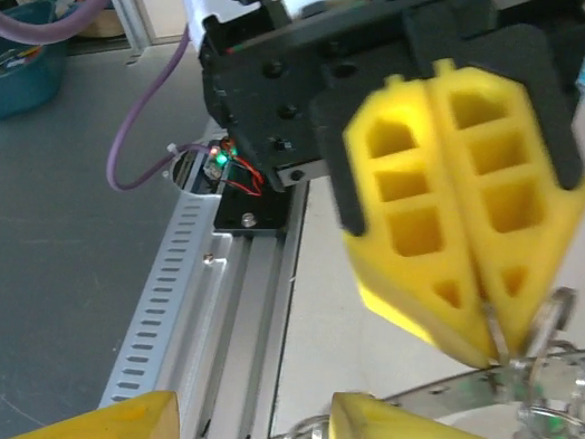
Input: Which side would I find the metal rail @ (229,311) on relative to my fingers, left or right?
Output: left
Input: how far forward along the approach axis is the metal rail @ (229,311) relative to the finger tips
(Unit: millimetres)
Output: 229 millimeters
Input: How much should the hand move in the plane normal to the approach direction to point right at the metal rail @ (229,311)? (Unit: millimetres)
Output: left by 20 millimeters; down by 128 millimeters
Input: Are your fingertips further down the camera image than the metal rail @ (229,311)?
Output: yes
